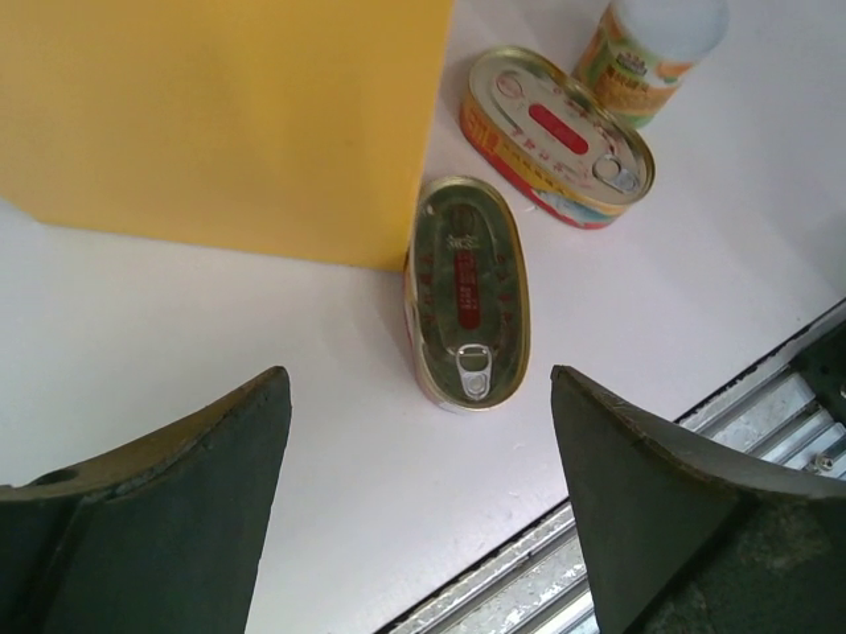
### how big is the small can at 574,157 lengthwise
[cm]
About 14.1 centimetres

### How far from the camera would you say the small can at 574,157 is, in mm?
About 345 millimetres

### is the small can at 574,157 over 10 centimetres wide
Nope

